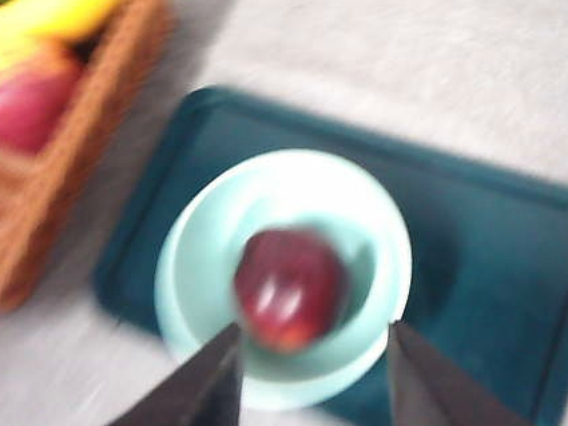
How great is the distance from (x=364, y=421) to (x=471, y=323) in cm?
7.4

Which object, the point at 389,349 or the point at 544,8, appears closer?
the point at 389,349

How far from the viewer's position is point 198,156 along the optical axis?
1.253 feet

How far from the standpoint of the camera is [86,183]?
39.7 centimetres

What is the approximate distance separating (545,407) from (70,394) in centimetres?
25.8

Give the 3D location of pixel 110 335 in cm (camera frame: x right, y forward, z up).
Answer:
(-10.2, 36.3, -7.2)

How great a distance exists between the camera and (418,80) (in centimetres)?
36.3

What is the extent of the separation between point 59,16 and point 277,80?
135mm

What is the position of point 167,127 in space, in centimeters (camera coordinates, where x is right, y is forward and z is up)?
(-7.4, 38.8, 5.5)

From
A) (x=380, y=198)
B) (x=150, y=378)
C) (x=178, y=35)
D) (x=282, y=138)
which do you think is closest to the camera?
(x=380, y=198)

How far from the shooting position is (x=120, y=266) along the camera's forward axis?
1.217ft

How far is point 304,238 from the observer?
29.0 cm

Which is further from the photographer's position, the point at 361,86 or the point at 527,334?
the point at 361,86

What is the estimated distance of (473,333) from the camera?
30.8cm

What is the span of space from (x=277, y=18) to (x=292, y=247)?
0.189 metres

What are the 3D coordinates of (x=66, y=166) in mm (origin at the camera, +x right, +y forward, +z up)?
(-121, 341, 26)

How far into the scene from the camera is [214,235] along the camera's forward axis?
12.63 inches

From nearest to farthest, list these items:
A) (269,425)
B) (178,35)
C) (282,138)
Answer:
1. (269,425)
2. (282,138)
3. (178,35)

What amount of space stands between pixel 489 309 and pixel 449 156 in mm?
87

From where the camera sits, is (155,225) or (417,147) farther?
(155,225)

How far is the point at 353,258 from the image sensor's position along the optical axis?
320 mm

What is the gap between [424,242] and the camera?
329mm

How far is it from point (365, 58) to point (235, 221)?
138 mm
